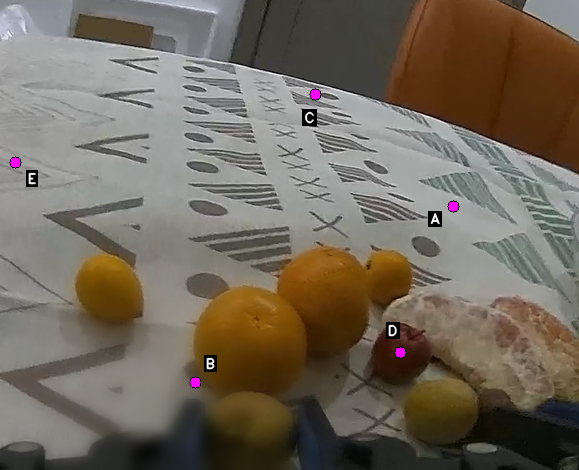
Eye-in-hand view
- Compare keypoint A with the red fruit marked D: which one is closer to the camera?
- the red fruit marked D
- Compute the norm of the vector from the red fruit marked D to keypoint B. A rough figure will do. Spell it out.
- eight centimetres
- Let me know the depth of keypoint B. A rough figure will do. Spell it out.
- eighteen centimetres
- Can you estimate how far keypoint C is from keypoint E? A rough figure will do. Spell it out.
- thirty centimetres
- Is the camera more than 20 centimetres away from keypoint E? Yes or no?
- yes
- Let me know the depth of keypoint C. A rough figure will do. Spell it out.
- forty-eight centimetres
